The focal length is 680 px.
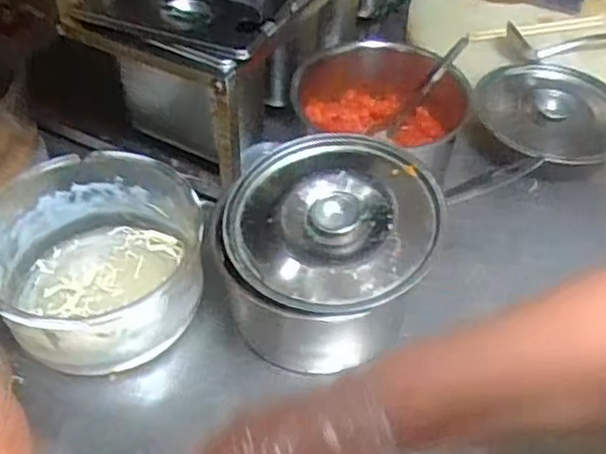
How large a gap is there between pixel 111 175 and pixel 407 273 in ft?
0.93

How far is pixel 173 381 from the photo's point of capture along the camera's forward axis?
570mm

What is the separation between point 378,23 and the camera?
0.93 metres

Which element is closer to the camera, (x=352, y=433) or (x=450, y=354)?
(x=352, y=433)

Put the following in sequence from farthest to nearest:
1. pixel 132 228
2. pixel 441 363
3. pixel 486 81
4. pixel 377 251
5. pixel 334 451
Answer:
pixel 486 81 → pixel 132 228 → pixel 377 251 → pixel 441 363 → pixel 334 451

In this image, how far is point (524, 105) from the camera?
752 millimetres

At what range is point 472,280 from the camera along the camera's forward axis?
0.64 metres

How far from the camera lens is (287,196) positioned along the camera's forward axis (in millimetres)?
566

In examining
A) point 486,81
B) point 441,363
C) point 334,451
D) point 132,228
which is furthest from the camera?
point 486,81

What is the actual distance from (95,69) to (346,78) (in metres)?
0.25

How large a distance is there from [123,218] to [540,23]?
60.8 centimetres

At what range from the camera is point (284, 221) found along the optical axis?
0.55m

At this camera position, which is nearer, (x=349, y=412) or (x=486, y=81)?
(x=349, y=412)

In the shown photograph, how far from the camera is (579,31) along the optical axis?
0.88 metres

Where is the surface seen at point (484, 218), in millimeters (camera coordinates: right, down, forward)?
(184, -9, 682)

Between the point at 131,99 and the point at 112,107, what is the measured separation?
0.82 inches

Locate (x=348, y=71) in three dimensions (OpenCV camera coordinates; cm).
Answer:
(4.9, -16.7, 72.8)

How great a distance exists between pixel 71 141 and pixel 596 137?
1.837 feet

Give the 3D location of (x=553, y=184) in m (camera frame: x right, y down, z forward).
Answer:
(0.274, -0.047, 0.733)

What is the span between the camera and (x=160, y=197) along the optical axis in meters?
0.63

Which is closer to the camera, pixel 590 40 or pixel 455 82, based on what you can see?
pixel 455 82

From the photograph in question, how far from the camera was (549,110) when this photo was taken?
2.469 ft

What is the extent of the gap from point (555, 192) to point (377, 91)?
223mm
